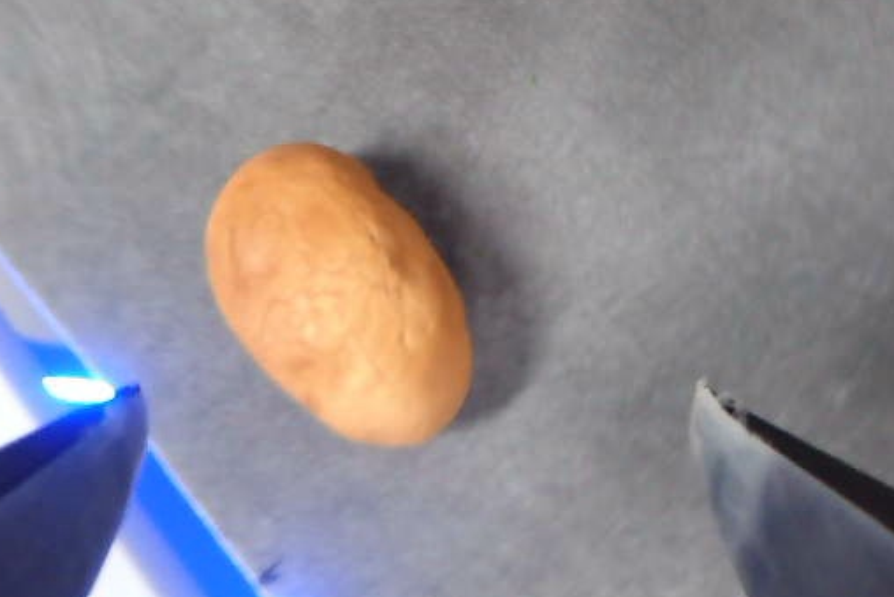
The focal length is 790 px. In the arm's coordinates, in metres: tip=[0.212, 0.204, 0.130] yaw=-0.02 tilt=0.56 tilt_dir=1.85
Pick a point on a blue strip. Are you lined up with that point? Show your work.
Blue strip: pixel (157, 530)
Going straight down, the gripper lands at: (509, 417)
Error right in the image ≈ -0.023 m
Error up in the image ≈ -0.005 m
Image right, in the arm's axes = (cos(yaw), sin(yaw)) = (cos(-0.02), sin(-0.02)) = (1.000, -0.020)
Image up, in the arm's axes = (-sin(yaw), cos(yaw)) = (0.020, 1.000)
Move = error right × image right + error up × image up = -0.023 × (1.000, -0.020) + (-0.005) × (0.020, 1.000) = (-0.023, -0.005) m
Target = tip + move = (0.212, 0.204) + (-0.023, -0.005) = (0.189, 0.199) m
Distance to move = √((-0.023)² + (-0.005)²) = 0.024 m
Lined up (within 0.02 m)? 0.024 ≥ 0.02, so no
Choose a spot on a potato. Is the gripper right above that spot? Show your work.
Potato: pixel (333, 287)
Going straight down, the gripper lands at: (509, 417)
Error right in the image ≈ -0.041 m
Error up in the image ≈ 0.034 m
Image right, in the arm's axes = (cos(yaw), sin(yaw)) = (cos(-0.02), sin(-0.02)) = (1.000, -0.020)
Image up, in the arm's axes = (-sin(yaw), cos(yaw)) = (0.020, 1.000)
Move = error right × image right + error up × image up = -0.041 × (1.000, -0.020) + 0.034 × (0.020, 1.000) = (-0.040, 0.035) m
Target = tip + move = (0.212, 0.204) + (-0.040, 0.035) = (0.172, 0.239) m
Distance to move = √((-0.040)² + 0.035²) = 0.053 m
Lined up (within 0.02 m)? 0.053 ≥ 0.02, so no
